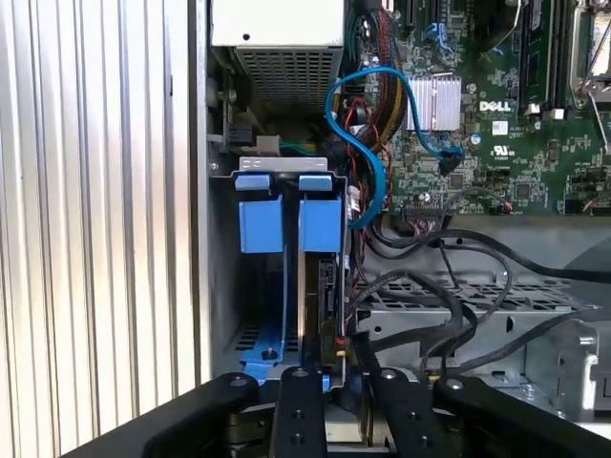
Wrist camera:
Can you estimate how far the surface at x=213, y=45 is from the surface at x=312, y=316? Tell me briefly.
=> It's about 0.143 m.
Depth to the surface at x=236, y=351, please. Tell me briefly.
=> I'd estimate 0.236 m.
Which is further into the scene, the surface at x=15, y=197 or the surface at x=213, y=45? Tell me briefly.
=> The surface at x=15, y=197, by depth.
Which is the far one, the surface at x=167, y=30 or the surface at x=299, y=218? Tell me briefly.
=> The surface at x=167, y=30, I'd say.
How far are the surface at x=251, y=103 and the surface at x=167, y=30 from each other? Tell me briefly.
=> Roughly 0.181 m.
How far is the surface at x=251, y=103 from me, looking through this camera? Tell me briefly.
=> It's roughly 0.223 m from the lens.
i need the depth for the surface at x=312, y=316
Tell me briefly.
=> Depth: 0.202 m.
How far off is the surface at x=236, y=351 from the surface at x=299, y=218? Tell me briefly.
=> Estimated: 0.101 m.
